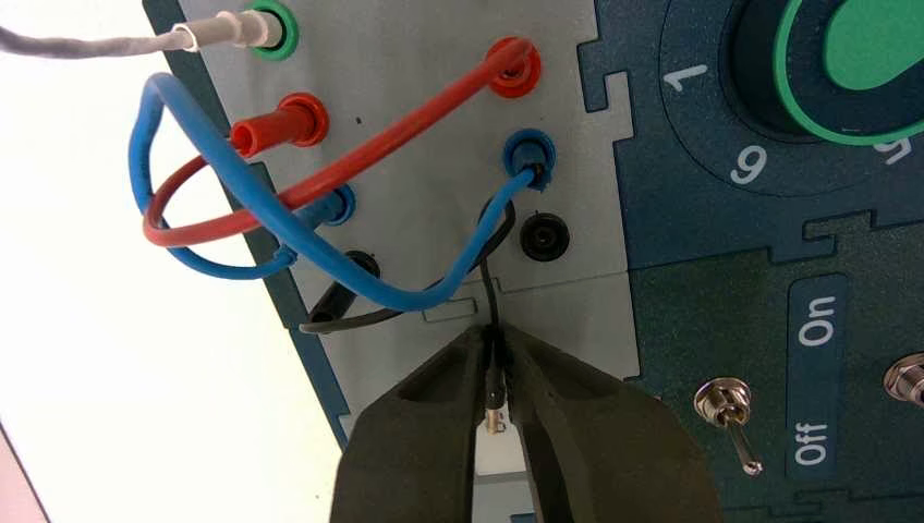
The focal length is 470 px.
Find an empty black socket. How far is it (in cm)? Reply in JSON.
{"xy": [544, 236], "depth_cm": 13.1}
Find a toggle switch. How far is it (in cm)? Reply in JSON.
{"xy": [727, 404], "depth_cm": 14.1}
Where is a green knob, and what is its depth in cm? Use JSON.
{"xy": [862, 55], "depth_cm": 8.9}
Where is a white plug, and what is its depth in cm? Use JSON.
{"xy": [234, 29], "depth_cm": 9.8}
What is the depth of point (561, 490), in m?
0.104
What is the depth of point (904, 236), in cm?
12.2
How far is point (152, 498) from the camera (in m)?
0.329
